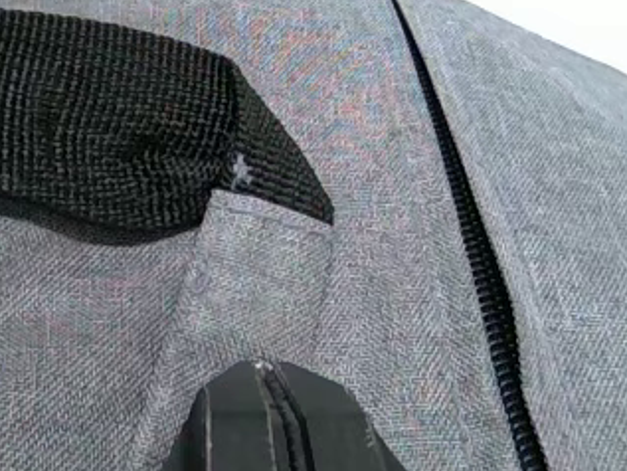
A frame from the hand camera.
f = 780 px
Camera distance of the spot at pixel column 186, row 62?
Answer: Its depth is about 14 centimetres.
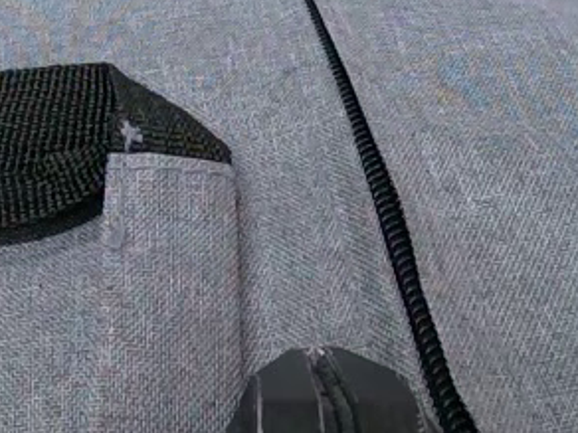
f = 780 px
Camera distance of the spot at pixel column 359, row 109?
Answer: Its depth is about 13 centimetres.
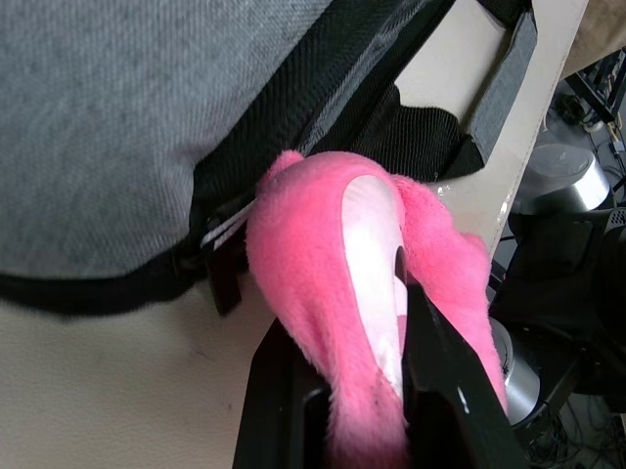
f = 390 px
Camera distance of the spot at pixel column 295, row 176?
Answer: Its depth is about 6 centimetres.
